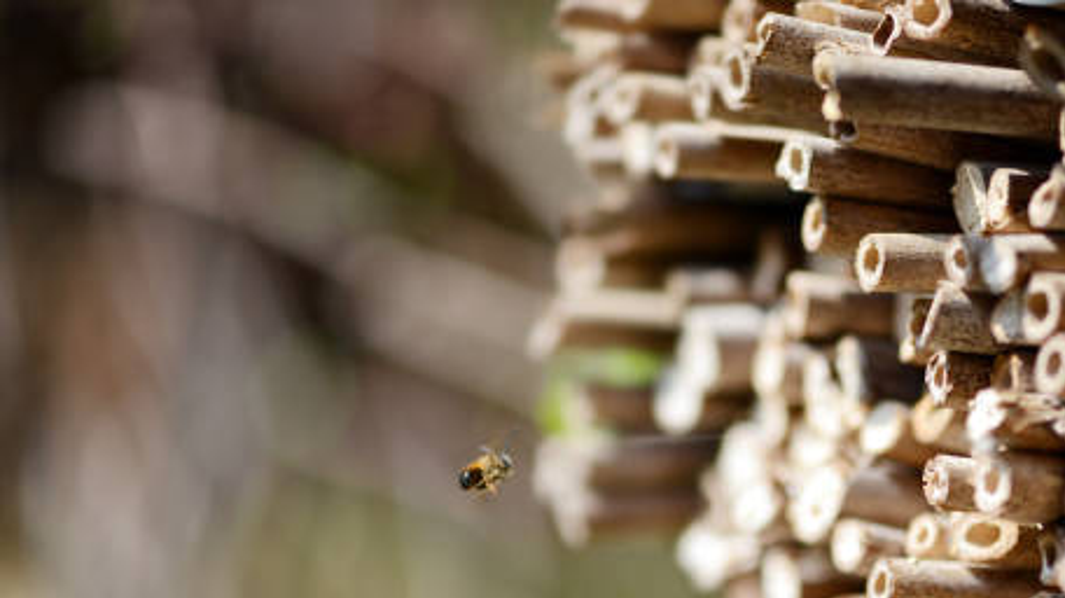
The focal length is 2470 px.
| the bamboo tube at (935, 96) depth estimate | 37.5cm. |
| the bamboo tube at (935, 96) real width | 1.0cm. |
